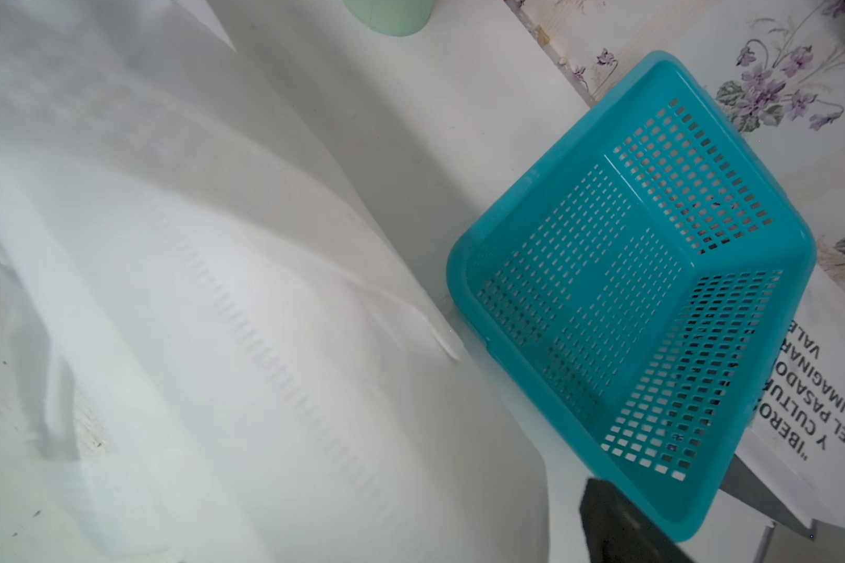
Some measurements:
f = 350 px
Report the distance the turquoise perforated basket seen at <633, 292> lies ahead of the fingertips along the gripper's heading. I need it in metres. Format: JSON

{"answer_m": 0.314}

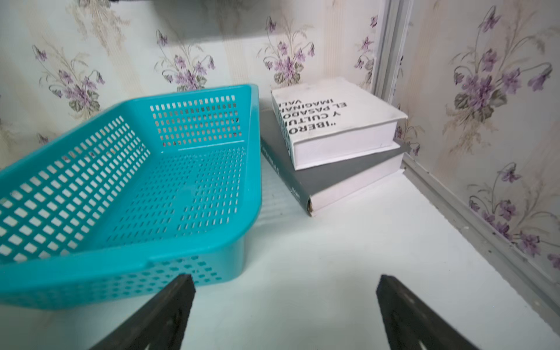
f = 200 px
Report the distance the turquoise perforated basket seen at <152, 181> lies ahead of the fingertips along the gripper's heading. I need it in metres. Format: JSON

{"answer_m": 0.230}

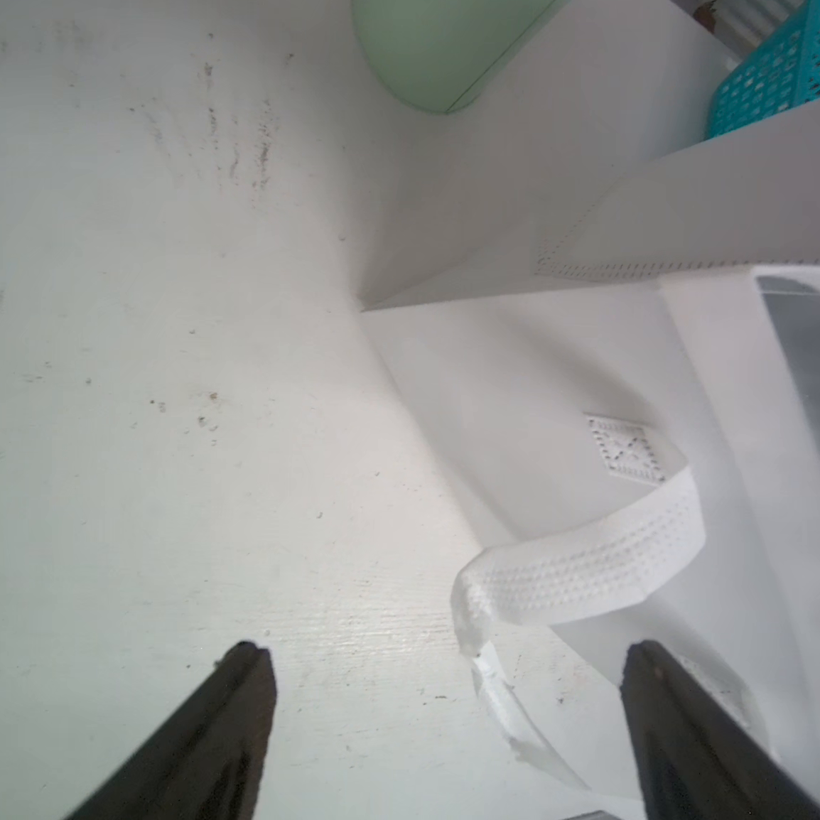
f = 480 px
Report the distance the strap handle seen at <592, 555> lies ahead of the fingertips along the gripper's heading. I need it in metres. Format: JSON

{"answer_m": 0.029}

